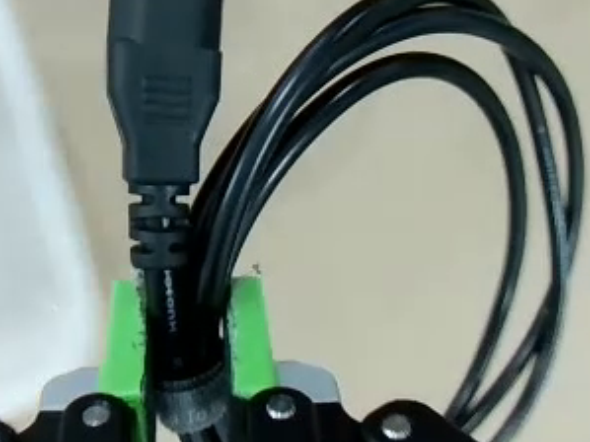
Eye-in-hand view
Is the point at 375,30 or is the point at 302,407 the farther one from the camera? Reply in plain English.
That's the point at 375,30.
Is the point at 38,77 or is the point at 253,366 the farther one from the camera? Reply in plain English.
That's the point at 38,77.
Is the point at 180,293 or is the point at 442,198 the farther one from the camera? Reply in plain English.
That's the point at 442,198.
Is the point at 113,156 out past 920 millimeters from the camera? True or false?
false
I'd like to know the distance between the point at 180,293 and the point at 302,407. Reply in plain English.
They're about 41 millimeters apart.
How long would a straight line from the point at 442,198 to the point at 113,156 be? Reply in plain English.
roughly 199 millimeters
